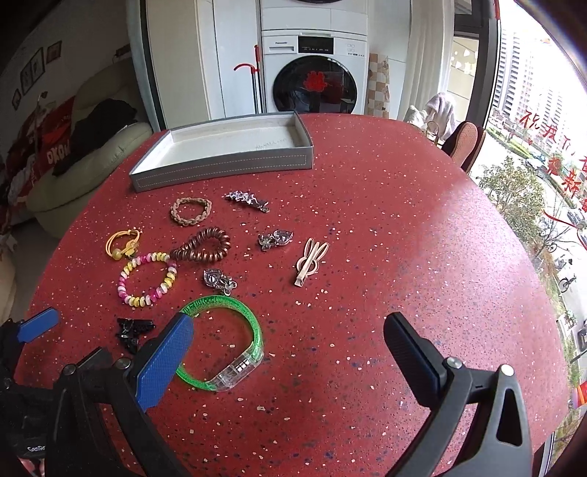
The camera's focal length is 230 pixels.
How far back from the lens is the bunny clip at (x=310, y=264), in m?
Roughly 0.203 m from the viewpoint.
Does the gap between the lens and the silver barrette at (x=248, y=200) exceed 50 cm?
no
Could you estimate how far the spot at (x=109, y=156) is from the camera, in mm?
Maybe 704 mm.
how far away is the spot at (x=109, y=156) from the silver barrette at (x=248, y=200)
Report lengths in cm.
Around 94.1 cm, point to point.
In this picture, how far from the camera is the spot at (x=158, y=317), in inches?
I'd say 6.7 in.
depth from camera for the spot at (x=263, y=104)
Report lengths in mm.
About 1019 mm.
